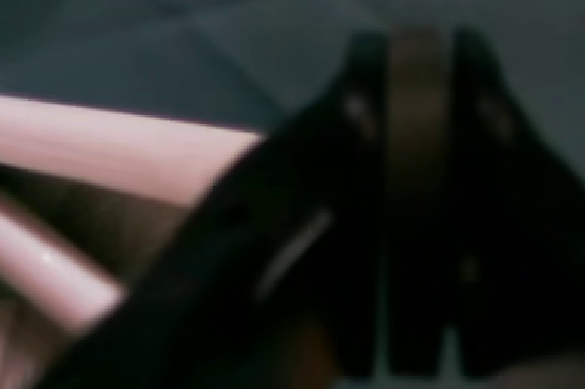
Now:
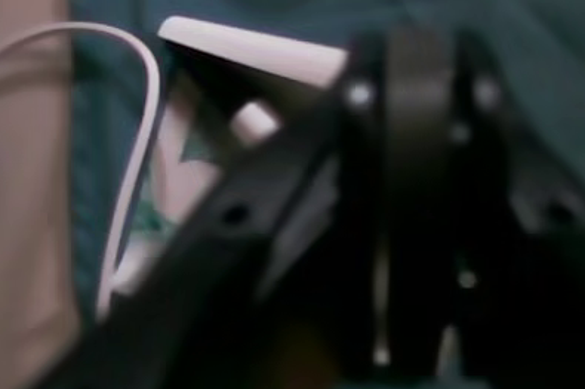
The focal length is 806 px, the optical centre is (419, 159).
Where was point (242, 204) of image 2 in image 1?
on the gripper
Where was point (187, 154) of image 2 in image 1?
out of view
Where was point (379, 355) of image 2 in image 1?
on the gripper
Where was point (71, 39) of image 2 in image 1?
out of view
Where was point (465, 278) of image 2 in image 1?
on the gripper
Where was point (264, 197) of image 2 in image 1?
on the gripper
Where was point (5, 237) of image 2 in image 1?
out of view
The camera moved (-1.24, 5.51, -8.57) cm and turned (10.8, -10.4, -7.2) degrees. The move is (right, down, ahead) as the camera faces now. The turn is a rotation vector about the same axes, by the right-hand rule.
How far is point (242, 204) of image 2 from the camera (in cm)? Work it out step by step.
Same point in image 1: it moves with the camera, so can't triangulate
Depth ~ 8.6 cm
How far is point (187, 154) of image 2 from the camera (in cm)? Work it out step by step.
Same point in image 1: out of view, so can't triangulate
Depth ~ 29.0 cm
